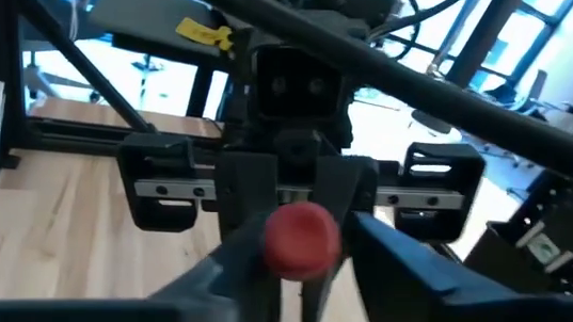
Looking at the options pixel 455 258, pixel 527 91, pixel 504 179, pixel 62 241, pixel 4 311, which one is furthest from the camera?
pixel 527 91

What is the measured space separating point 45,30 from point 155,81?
2124mm

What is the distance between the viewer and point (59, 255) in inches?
15.64

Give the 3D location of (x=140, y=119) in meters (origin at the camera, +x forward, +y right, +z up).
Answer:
(0.571, -0.244, 0.068)

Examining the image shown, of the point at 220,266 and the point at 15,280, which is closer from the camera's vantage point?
the point at 220,266

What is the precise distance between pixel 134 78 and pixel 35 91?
66.7 centimetres

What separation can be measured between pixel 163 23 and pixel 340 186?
0.916 metres

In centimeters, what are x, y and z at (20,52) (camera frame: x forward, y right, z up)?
(46.6, -36.6, 14.9)

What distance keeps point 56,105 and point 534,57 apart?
5.282m

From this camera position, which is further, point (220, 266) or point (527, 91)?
point (527, 91)

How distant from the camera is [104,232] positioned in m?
0.446

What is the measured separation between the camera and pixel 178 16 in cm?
100.8

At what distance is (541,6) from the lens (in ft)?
14.026

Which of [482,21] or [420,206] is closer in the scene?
[420,206]

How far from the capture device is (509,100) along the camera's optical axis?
446.9cm

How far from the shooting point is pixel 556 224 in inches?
13.60

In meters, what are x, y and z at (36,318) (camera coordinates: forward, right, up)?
(0.034, -0.026, -0.016)

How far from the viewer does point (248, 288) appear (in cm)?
6.9

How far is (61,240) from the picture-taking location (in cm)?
41.6

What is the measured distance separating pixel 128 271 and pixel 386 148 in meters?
1.175

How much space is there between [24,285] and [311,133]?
0.371m

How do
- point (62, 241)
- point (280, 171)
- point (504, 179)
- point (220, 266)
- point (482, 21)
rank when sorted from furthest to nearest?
point (504, 179) > point (482, 21) > point (62, 241) > point (280, 171) > point (220, 266)

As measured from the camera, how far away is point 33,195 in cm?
45.8
